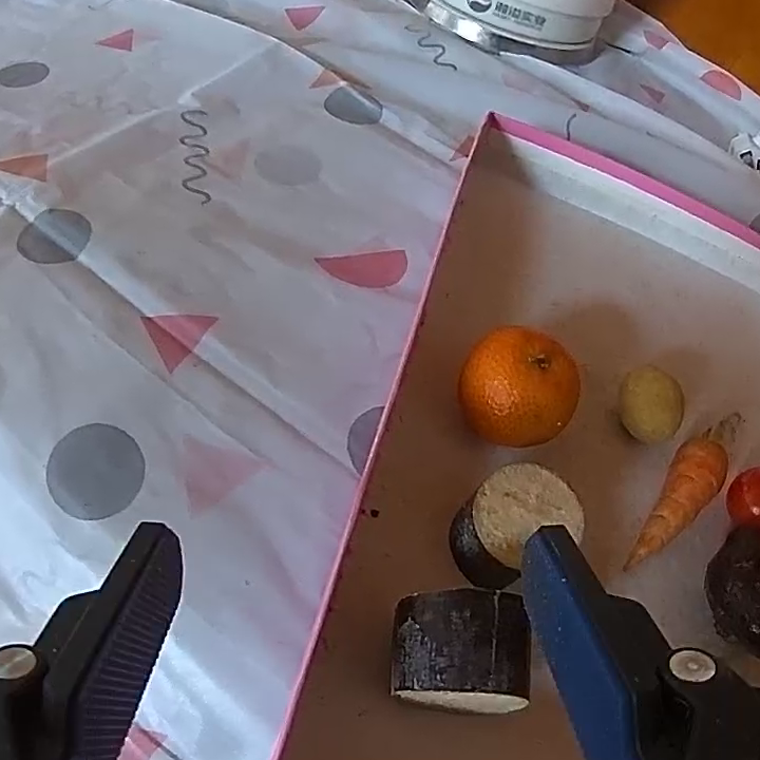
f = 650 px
In a mirrored, selfie-style preview of this shot, which way from the dark brown round fruit at pixel <756, 595> is the small orange at pixel <515, 376>: right or left? Answer: right
If a vertical line is drawn on the image halfway between the dark brown round fruit at pixel <756, 595> and the small orange at pixel <515, 376>, is the dark brown round fruit at pixel <756, 595> to its right or left? Answer: right
